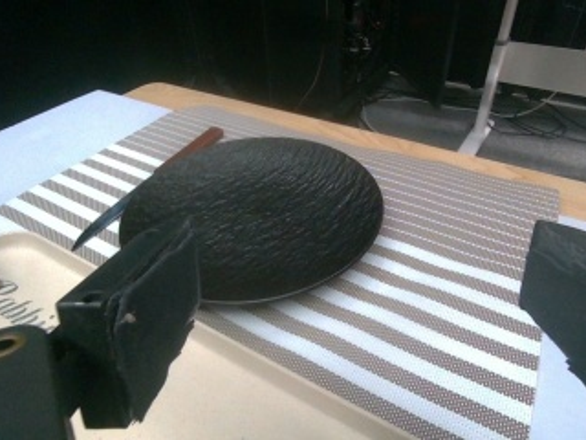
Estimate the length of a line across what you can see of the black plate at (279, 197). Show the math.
Real span ≈ 20.3 cm
Edge pixels: (121, 220), (381, 220)
Span in the image = 381 - 121 = 260 px
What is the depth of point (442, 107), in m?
1.92
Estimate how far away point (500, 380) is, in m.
0.23
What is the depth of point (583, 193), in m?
0.39
